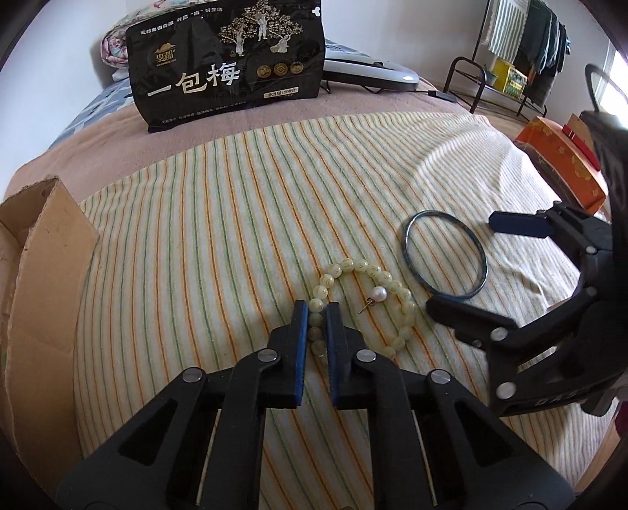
Measured from the camera, pixel x=259, y=57 is 0.213 meters away.
The depth of pixel x=126, y=341 is 0.097 meters.
Measured in 3D, the distance from pixel x=402, y=157 to pixel x=259, y=57 is 0.202 meters.
